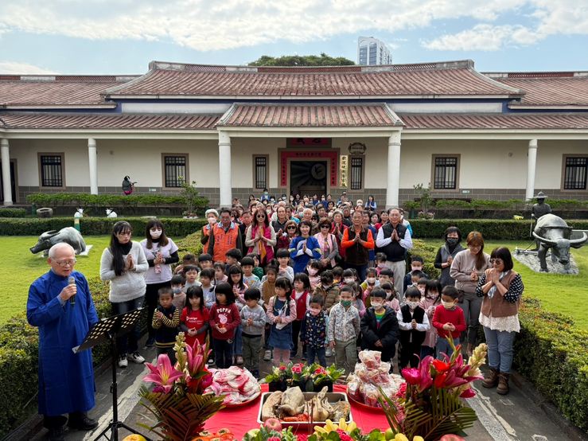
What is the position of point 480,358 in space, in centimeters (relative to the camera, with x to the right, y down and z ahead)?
(107, 79, 234)

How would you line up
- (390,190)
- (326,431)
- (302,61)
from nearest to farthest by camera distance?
(326,431) → (390,190) → (302,61)

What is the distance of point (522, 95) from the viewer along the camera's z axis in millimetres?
19891

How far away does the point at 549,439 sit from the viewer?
3.97 meters

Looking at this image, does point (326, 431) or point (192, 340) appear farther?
point (192, 340)

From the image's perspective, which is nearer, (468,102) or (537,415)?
(537,415)

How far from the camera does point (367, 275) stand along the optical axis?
20.4 ft

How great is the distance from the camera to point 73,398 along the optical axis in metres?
3.83

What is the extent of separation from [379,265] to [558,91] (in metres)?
22.1

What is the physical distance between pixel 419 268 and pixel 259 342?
9.28 feet

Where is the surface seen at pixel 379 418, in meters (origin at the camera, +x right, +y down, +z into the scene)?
(0.72, 1.67, 3.45)

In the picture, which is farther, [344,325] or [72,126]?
[72,126]

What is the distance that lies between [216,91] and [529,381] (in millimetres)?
19435

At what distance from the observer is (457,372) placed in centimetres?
238

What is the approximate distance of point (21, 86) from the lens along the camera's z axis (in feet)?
82.3

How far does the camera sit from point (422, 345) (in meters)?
5.18

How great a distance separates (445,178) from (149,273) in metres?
17.4

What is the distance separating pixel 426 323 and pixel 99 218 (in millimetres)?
13427

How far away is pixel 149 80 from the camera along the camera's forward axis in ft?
74.3

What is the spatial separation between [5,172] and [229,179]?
417 inches

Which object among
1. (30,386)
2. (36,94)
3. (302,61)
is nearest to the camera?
(30,386)

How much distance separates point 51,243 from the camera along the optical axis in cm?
1052

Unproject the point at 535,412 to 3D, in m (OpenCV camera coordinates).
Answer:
(2.62, 2.09, 4.45)
